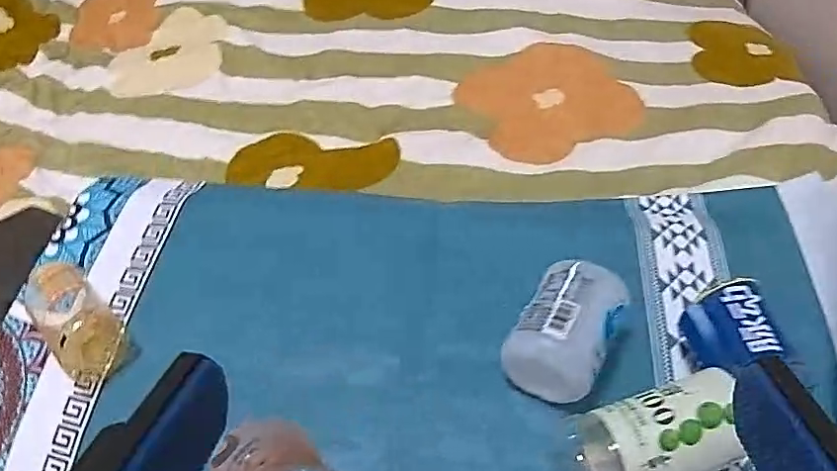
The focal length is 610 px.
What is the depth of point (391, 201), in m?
0.509
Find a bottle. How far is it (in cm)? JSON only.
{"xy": [552, 355], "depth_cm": 33.7}
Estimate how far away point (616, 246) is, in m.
0.464
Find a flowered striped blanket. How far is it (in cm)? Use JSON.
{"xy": [492, 74], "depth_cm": 95.1}
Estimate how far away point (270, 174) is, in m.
0.787
